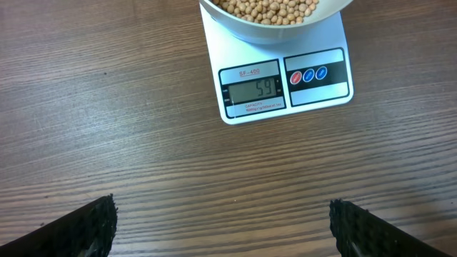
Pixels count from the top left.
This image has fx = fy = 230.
Compute the distance along the gripper's forward axis from the finger tips to the bowl at (255, 33). Give it in cm. 13.6 cm.
Looking down from my wrist, is the white scale at (288, 78) off to my left? No.
In this camera frame, is the bowl at (255, 33) above or below where the gripper is pointing, i.e. should it move up or down? Up.
If I wanted my jaws lined up with the bowl at (255, 33), how far would I slide sideways (cm)? 2.3 cm to the right.
In the gripper frame, how far must I translate up or down so I'm aligned with the white scale at (288, 78) (cm)? 1.0 cm up.
